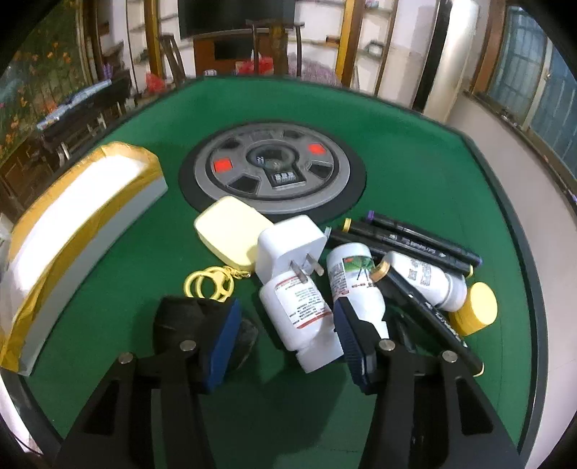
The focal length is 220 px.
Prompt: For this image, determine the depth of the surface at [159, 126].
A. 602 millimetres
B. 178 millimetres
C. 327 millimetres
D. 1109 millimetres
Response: C. 327 millimetres

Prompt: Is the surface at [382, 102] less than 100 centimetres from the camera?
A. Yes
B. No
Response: A. Yes

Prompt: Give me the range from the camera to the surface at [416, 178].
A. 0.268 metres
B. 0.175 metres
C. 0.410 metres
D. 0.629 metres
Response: A. 0.268 metres

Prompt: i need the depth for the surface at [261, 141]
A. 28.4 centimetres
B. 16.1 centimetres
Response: A. 28.4 centimetres

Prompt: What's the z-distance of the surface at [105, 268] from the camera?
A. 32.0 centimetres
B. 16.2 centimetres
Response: B. 16.2 centimetres

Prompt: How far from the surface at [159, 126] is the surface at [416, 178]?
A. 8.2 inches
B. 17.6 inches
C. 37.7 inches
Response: B. 17.6 inches

